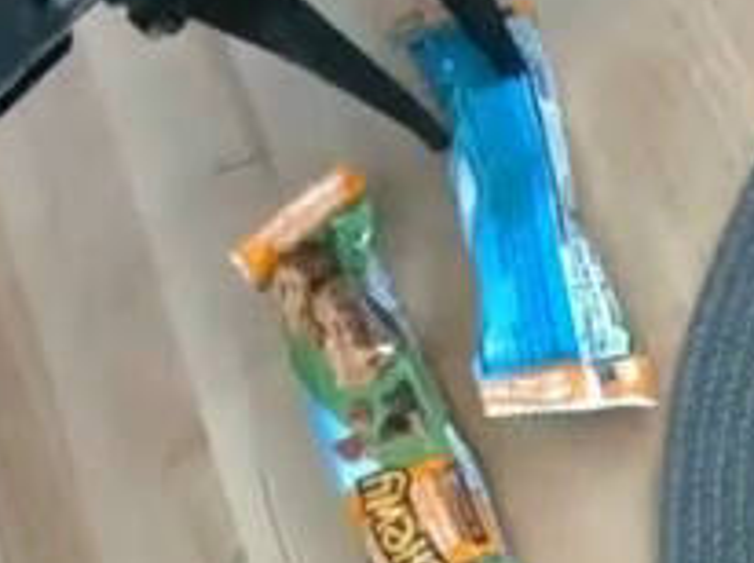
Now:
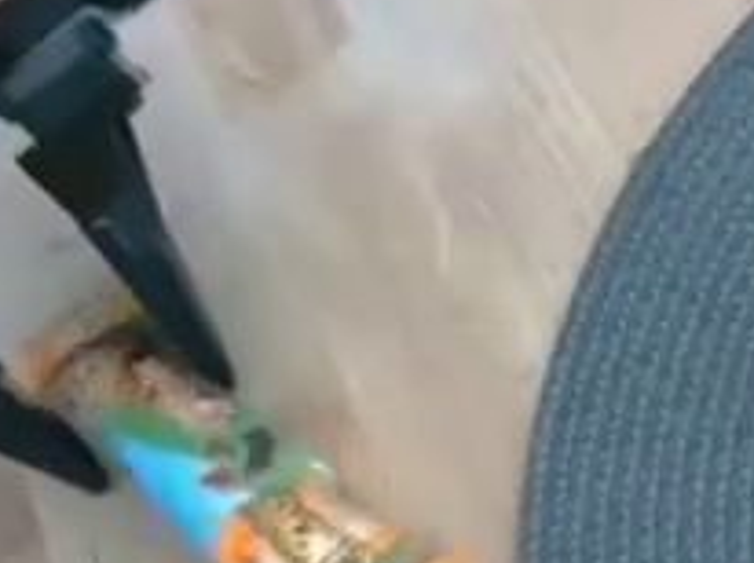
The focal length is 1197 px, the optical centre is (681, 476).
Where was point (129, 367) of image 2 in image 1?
[310, 296]
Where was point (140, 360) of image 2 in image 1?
[320, 288]
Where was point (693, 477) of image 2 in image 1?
out of view
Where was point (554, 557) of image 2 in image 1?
[695, 488]
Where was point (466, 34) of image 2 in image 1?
out of view
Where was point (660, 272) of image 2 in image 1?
out of view
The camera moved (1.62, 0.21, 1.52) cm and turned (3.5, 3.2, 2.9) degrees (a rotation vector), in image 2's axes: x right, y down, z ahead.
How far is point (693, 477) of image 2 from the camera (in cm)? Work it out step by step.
In image 1: out of view, so can't triangulate
Depth ≈ 26.1 cm
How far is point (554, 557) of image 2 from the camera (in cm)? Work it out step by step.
In image 1: (695, 488)
Lens distortion: small
With the camera's turn undone = (695, 488) rotated by (-3.5, -3.2, -2.9) degrees = (631, 562)
Disparity in x = 631 − 554 = 77 px
Pixels from centre = 631 − 681 = -50 px
Depth = (focal length × move right − pixels from centre × move ahead) / disparity = (1197 × 1.62 − (-50) × 1.52) / 77 = (1939.14 − (-76)) / 77 = 2015.14 / 77 = 26.2 cm
